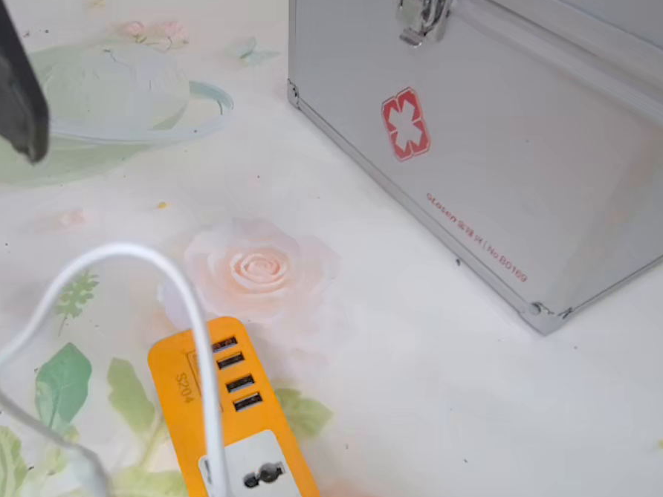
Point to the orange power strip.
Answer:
(231,374)

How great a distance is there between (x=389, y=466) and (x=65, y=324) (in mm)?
189

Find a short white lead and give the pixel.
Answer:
(127, 250)

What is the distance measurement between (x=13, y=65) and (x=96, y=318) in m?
0.200

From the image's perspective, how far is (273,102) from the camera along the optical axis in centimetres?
40.8

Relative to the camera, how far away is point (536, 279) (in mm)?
275

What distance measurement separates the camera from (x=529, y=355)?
10.70 inches

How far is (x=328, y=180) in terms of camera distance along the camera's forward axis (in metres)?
0.351

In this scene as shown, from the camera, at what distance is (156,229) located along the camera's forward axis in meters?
0.314

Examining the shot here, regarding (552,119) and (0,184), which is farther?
(0,184)

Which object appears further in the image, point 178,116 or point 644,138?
point 178,116

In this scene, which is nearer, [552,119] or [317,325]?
[552,119]

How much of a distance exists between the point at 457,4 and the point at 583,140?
0.083 metres

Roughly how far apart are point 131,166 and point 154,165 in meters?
0.016

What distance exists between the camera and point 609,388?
0.865ft

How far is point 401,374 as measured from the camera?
258mm

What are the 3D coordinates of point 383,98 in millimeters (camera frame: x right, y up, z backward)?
(27, 81, -331)

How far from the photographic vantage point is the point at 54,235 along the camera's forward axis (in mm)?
305

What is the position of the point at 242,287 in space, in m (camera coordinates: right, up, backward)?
(-0.053, -0.022, -0.287)
